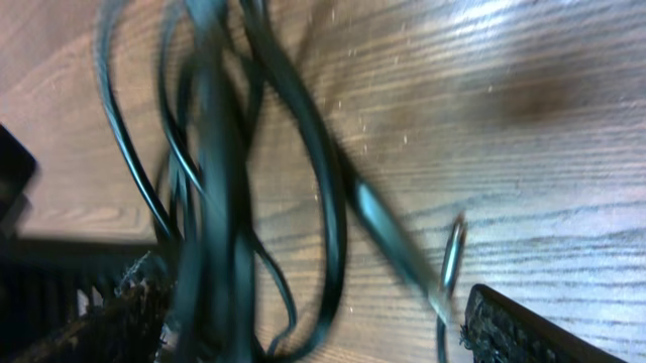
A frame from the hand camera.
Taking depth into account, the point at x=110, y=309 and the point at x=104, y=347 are 0.009 meters apart.
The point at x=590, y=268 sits 0.138 meters from the camera.
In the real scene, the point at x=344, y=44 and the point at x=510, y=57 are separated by 0.073 meters, point to point.
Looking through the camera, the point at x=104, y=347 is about 0.066 meters away.
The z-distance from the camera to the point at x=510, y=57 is 0.127 meters.
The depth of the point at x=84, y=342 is 0.062 meters.
